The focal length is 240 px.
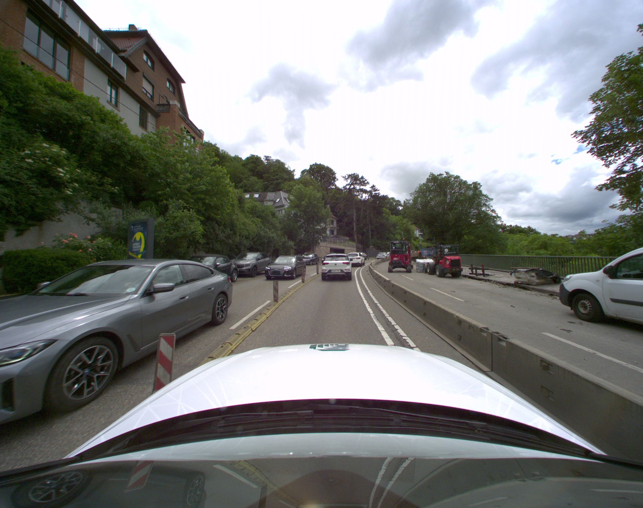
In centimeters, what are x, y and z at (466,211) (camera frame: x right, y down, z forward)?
(2056, -588, 3530)

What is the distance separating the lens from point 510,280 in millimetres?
11462

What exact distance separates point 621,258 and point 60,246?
53.7 feet

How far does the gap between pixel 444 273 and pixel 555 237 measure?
57425 millimetres

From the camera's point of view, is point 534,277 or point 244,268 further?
point 244,268

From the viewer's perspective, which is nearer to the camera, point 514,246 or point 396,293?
point 396,293

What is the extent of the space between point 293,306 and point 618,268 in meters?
7.36

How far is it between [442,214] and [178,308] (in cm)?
4145

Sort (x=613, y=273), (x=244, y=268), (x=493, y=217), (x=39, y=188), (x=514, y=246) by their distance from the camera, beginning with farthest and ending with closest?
(x=514, y=246) → (x=493, y=217) → (x=244, y=268) → (x=39, y=188) → (x=613, y=273)

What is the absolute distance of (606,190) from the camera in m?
8.86

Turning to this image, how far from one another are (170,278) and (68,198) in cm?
1028

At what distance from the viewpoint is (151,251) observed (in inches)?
331

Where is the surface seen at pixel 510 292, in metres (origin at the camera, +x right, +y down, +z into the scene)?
(7.00, 1.49, 9.11)

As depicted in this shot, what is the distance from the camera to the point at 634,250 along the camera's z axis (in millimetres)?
4621

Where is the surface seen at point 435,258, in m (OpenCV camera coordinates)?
(7.51, 0.40, 16.54)

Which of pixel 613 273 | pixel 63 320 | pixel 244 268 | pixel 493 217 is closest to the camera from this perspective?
pixel 63 320

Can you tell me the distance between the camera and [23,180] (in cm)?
844

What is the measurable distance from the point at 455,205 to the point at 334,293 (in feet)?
119

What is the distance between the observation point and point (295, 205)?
38.8 m

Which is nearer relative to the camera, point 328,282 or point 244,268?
point 328,282

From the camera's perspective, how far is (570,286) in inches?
223

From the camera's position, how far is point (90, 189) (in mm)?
11409

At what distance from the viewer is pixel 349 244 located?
5542 centimetres
